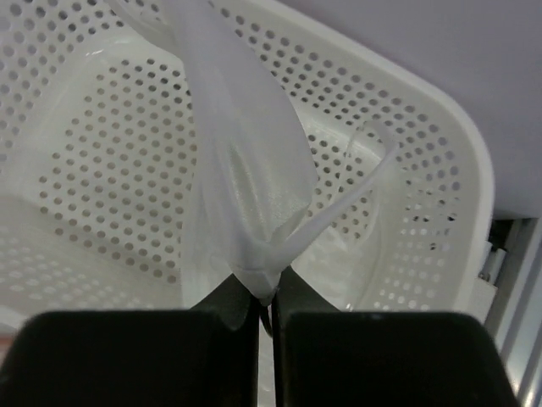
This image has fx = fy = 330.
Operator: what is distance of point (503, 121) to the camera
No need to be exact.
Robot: Approximately 23 cm.
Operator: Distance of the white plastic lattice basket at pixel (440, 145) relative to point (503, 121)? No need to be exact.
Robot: Approximately 5 cm.
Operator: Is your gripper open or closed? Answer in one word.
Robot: Closed
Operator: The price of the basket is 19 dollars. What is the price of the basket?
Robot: The basket's price is 19 dollars.
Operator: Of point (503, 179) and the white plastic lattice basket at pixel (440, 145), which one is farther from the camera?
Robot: Point (503, 179).
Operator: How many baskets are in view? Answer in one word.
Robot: One
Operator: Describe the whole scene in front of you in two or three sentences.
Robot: My black gripper is pinching a piece of thin, white, translucent material. Below it is a white plastic basket with many small round holes in its sides and base. A plain grey surface and some metallic parts can be seen beyond the basket's rim.
